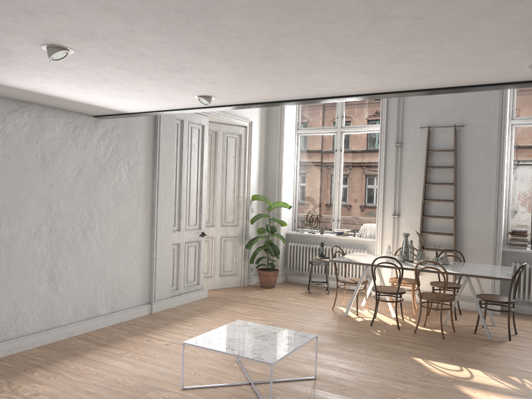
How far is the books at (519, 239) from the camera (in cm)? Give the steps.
Opposite edges: (509, 240), (527, 238)
True size ≈ 27.1 cm
Apparent size = √((527 − 509)² + (240 − 238)²) = 18 px
Focal length ≈ 460 px
Distance = focal length × true size / apparent size = 460 × 27.1 / 18 = 692.6 cm
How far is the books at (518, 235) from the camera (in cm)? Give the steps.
Opposite edges: (509, 234), (528, 235)
True size ≈ 27.5 cm
Apparent size = √((528 − 509)² + (235 − 234)²) = 19 px
Distance = focal length × true size / apparent size = 460 × 27.5 / 19 = 665.8 cm
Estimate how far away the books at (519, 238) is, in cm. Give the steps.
Opposite edges: (509, 237), (527, 238)
True size ≈ 26.3 cm
Apparent size = √((527 − 509)² + (238 − 237)²) = 18 px
Distance = focal length × true size / apparent size = 460 × 26.3 / 18 = 672.1 cm
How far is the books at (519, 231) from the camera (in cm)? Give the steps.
Opposite edges: (511, 230), (527, 231)
True size ≈ 24.8 cm
Apparent size = √((527 − 511)² + (231 − 230)²) = 16 px
Distance = focal length × true size / apparent size = 460 × 24.8 / 16 = 713.0 cm
